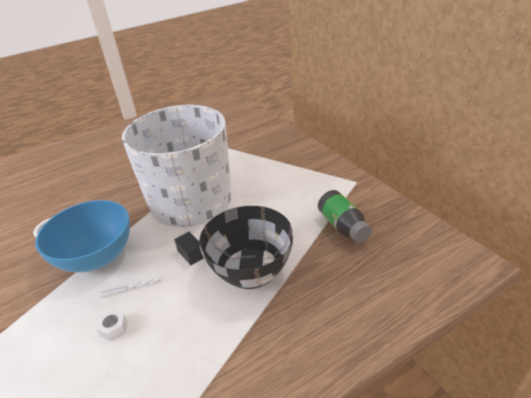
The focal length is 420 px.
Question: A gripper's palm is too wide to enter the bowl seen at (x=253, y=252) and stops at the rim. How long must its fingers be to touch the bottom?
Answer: 6.3 cm

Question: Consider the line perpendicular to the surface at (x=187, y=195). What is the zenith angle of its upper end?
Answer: 87 degrees

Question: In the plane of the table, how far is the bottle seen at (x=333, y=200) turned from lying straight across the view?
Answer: 64 degrees

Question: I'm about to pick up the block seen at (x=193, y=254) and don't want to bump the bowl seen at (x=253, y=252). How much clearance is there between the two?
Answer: 2.2 cm

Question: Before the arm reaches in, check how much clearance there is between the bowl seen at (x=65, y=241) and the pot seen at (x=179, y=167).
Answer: 4.1 cm

